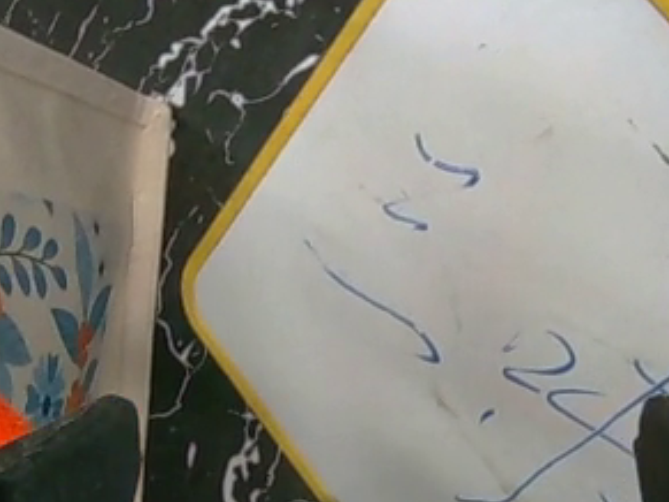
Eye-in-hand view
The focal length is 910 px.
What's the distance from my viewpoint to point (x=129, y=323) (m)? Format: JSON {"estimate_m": 0.385}
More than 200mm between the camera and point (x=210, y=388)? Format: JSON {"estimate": true}
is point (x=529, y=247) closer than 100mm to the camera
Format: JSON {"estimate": false}
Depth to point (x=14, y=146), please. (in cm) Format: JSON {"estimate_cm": 30.9}
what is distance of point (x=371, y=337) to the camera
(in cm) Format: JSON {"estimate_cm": 30.1}
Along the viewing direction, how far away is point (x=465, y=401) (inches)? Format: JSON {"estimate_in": 11.1}
